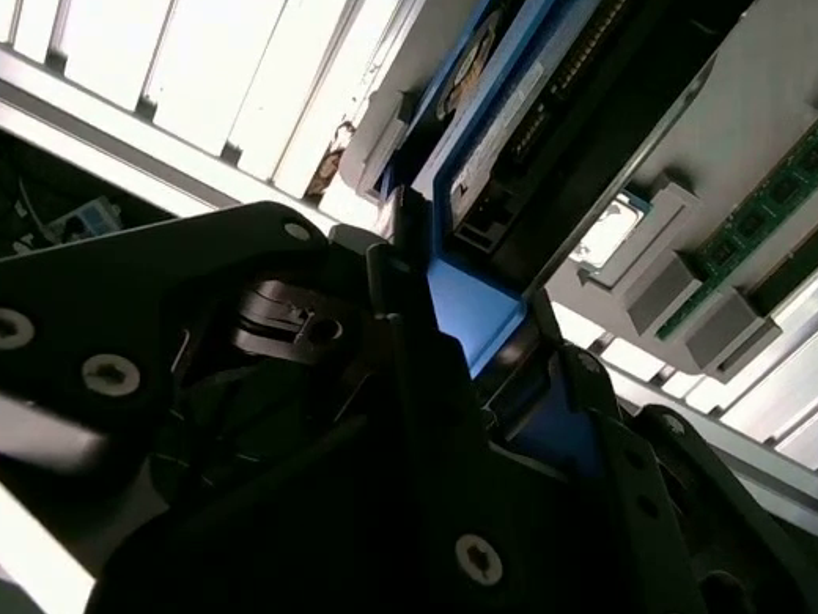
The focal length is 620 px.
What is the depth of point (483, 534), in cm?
6.8
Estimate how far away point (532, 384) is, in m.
0.127
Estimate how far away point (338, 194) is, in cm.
28.2
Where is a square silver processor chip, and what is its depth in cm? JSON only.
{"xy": [626, 210], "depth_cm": 25.6}
